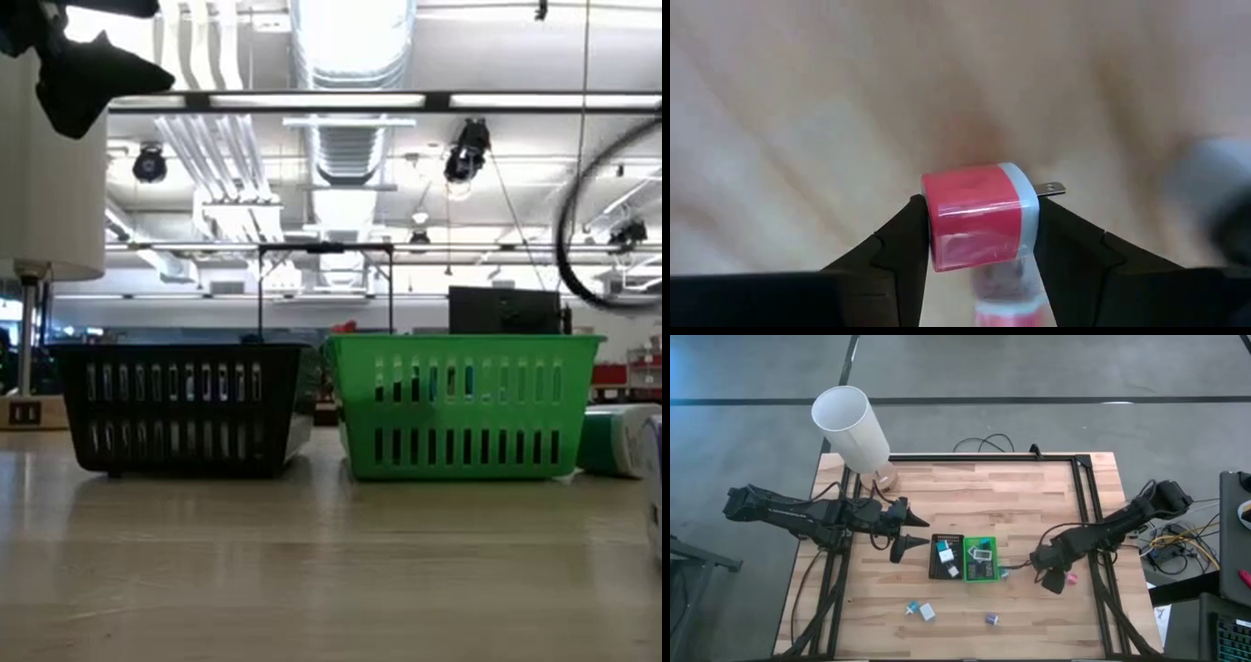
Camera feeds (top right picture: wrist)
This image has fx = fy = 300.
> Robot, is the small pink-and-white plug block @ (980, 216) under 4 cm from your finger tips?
Yes
